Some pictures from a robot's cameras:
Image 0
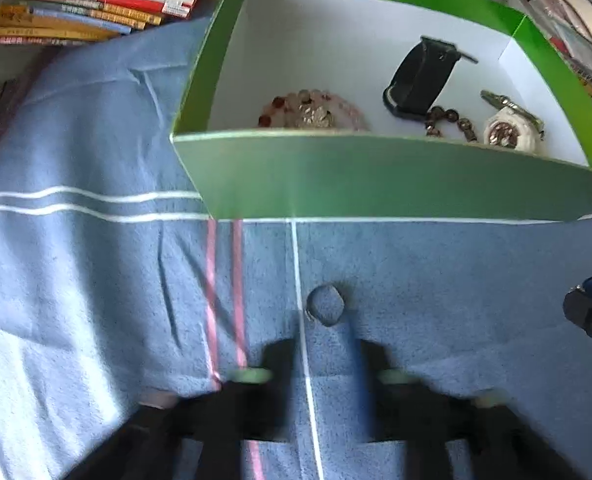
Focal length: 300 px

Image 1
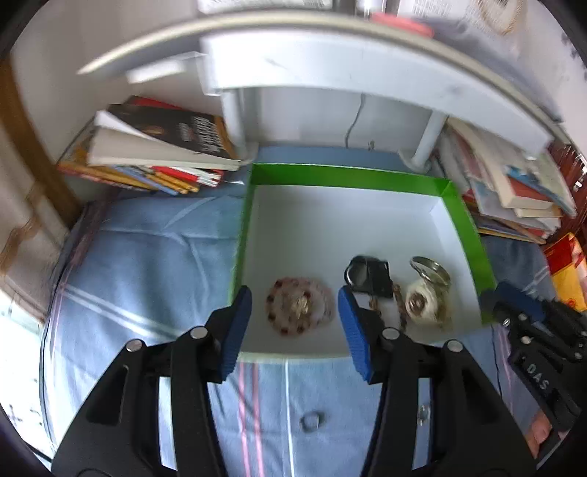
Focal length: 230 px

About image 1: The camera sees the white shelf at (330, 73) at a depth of 0.080 metres.
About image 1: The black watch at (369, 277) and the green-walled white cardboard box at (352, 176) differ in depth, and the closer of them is the black watch.
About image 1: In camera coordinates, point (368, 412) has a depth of 0.170 metres.
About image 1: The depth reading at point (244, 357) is 0.144 metres.
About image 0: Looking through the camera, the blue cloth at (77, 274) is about 0.148 metres away.
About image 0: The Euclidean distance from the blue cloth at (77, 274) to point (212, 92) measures 0.132 metres.
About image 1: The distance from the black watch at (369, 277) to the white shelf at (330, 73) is 0.164 metres.
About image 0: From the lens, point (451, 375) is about 0.137 metres away.
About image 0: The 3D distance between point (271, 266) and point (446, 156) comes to 0.101 metres.
